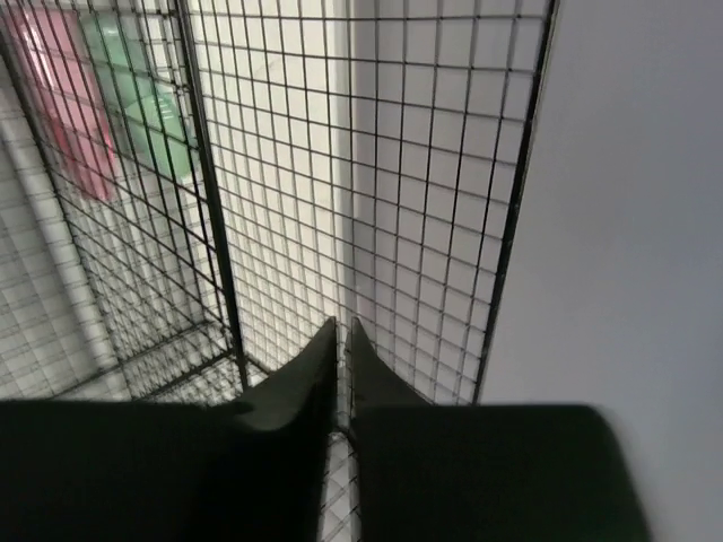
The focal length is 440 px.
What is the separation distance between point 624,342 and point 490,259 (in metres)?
0.12

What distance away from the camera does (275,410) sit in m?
0.07

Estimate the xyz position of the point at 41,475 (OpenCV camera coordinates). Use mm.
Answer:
(-22, 14, 30)

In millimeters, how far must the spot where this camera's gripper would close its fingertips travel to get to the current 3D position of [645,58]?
235

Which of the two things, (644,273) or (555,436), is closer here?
(555,436)

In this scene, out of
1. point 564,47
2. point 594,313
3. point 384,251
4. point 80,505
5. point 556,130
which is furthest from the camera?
point 384,251

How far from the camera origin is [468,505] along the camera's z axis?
0.096 ft

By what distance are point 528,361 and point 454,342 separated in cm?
7.7

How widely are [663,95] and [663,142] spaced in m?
0.03

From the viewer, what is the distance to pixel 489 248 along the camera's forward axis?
37.1 cm

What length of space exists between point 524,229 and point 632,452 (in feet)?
0.64

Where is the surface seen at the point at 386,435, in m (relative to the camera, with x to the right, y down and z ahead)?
(0.002, 0.011, 0.032)

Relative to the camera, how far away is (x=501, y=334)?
1.286 ft

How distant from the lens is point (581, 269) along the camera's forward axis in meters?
0.32

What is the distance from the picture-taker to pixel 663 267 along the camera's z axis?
0.911 feet

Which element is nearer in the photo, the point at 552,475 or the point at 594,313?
the point at 552,475

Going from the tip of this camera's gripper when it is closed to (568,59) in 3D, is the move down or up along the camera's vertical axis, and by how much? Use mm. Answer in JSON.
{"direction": "up", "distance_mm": 152}

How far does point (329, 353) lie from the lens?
0.11m

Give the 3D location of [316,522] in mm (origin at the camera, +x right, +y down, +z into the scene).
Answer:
(-8, 42, 75)

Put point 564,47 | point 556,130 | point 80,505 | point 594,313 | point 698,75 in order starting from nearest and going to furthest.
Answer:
point 80,505
point 698,75
point 564,47
point 556,130
point 594,313

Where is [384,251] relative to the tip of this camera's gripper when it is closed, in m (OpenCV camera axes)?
(0.030, -0.044, 0.312)

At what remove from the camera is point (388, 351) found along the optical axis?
521mm

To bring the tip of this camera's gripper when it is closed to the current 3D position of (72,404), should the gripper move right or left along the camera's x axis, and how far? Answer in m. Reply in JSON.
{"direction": "left", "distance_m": 0.016}

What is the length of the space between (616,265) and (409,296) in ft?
0.68

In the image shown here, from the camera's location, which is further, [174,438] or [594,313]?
[594,313]

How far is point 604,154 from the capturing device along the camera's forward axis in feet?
0.91

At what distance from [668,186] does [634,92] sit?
59mm
